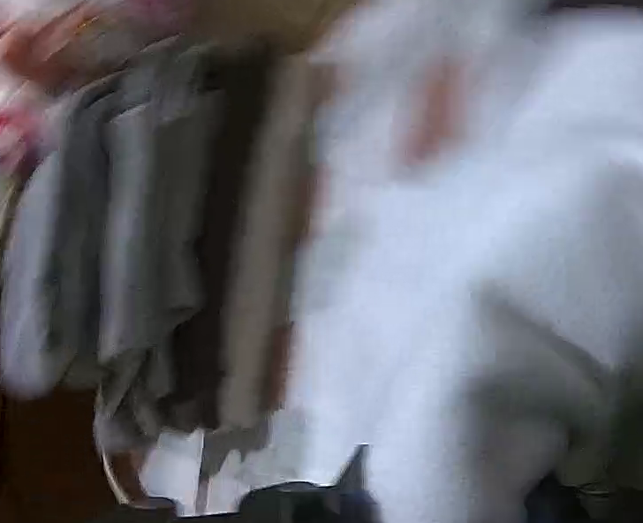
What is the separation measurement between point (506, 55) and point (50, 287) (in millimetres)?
359

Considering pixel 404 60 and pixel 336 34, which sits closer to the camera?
pixel 404 60

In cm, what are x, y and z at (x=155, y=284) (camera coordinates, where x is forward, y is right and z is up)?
(47.3, -12.3, -1.5)

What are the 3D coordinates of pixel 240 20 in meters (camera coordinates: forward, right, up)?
(0.716, -0.100, 0.272)

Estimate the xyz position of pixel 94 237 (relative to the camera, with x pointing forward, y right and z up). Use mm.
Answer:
(481, -173, 20)

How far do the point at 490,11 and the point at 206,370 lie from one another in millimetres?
324

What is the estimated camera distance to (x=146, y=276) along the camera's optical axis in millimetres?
467

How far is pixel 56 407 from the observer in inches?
32.57

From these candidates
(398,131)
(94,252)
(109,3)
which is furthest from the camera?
(109,3)

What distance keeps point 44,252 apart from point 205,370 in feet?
0.501

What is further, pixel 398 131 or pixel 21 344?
pixel 21 344

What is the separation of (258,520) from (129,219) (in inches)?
16.13

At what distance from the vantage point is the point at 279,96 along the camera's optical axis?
55.8 cm

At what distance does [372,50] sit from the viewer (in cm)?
46.2

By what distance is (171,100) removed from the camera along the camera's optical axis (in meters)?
0.509

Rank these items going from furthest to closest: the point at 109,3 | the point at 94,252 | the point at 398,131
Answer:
the point at 109,3 → the point at 94,252 → the point at 398,131

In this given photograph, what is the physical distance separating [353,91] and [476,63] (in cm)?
19.5

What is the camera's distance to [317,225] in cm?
47.2

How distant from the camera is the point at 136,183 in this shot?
1.560ft

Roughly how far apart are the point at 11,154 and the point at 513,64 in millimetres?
939

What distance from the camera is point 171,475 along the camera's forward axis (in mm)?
732

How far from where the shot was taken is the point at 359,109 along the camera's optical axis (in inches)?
17.98
